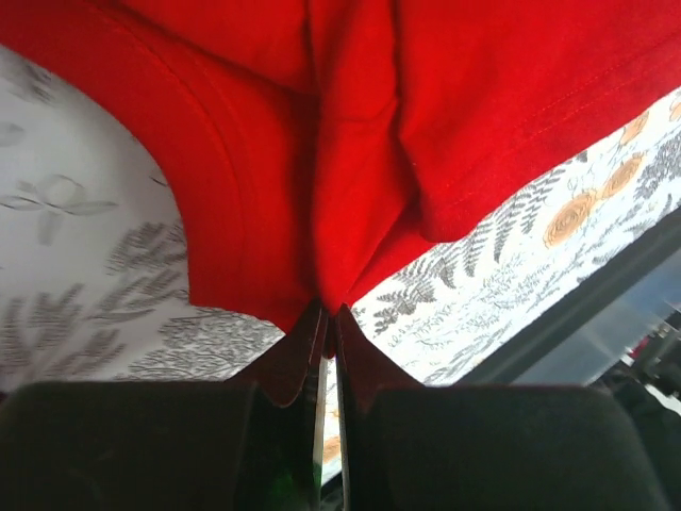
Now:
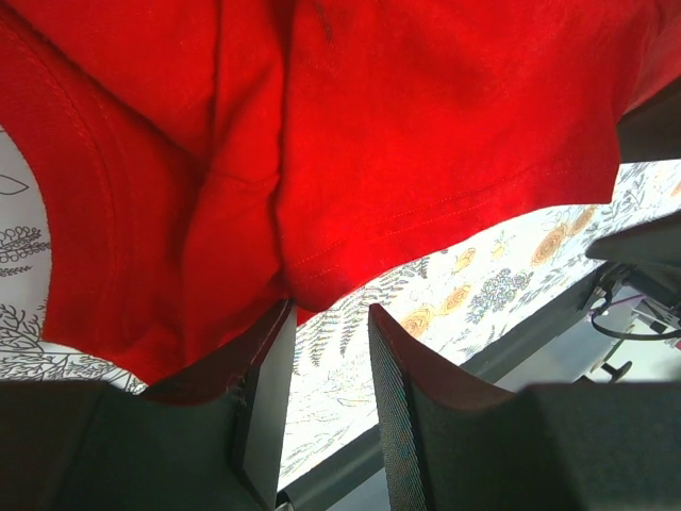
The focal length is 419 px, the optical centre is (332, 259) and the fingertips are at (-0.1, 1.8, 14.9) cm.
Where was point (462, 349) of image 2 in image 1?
[630, 229]
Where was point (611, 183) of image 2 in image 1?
out of view
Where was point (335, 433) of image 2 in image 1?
[494, 334]
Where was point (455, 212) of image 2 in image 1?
[625, 82]
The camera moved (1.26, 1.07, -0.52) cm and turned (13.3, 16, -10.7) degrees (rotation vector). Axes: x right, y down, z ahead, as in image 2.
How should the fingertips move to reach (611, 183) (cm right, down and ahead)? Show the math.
Same point in image 1: out of view, so can't triangulate
Depth ~ 18.1 cm
Right of the camera = (x - centre x) * depth / focal length = (611 - 332) * 18.1 / 419 = 12.1 cm
Down from the camera = (y - centre y) * depth / focal length = (183 - 259) * 18.1 / 419 = -3.3 cm
Offset = (right, down, depth) - fingertips = (12.1, -3.3, 18.1) - (-0.1, 1.8, 14.9) = (12.2, -5.1, 3.2) cm
Between the fingers? no
